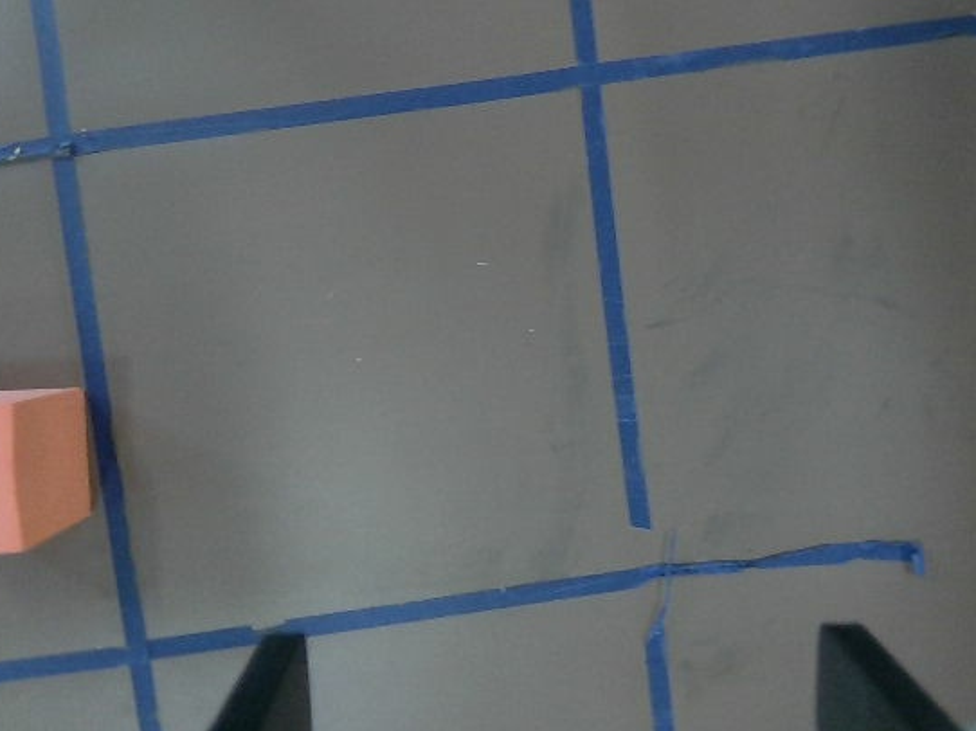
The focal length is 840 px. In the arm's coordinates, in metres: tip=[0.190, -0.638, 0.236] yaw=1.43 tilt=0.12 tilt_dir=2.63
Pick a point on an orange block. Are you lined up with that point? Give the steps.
Orange block: pixel (0, 456)
Going straight down, the gripper lands at: (505, 472)
Error right in the picture: about -0.200 m
Error up in the picture: about 0.019 m
Picture right, in the arm's axes = (cos(yaw), sin(yaw)) = (cos(1.43), sin(1.43)) = (0.140, 0.990)
Picture up, in the arm's axes = (-sin(yaw), cos(yaw)) = (-0.990, 0.140)
Move = error right * picture right + error up * picture up = -0.200 * (0.140, 0.990) + 0.019 * (-0.990, 0.140) = (-0.047, -0.195) m
New position = tip + move = (0.190, -0.638) + (-0.047, -0.195) = (0.143, -0.833) m
Distance to move = sqrt((-0.047)^2 + (-0.195)^2) = 0.201 m
Lined up (within 0.02 m)? 0.201 >= 0.02, so no
